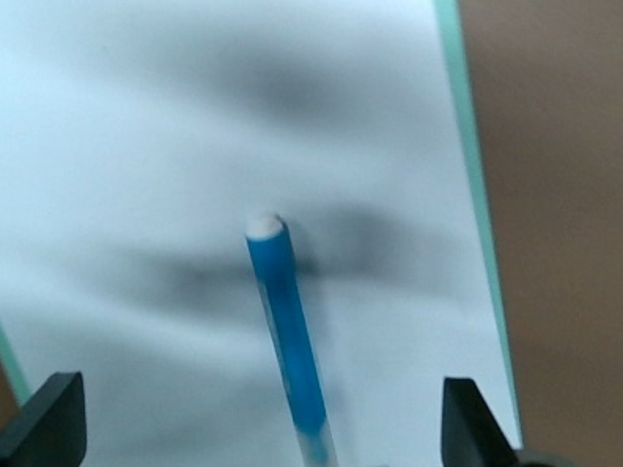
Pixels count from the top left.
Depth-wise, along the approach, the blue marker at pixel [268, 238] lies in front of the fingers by 3.2 in.
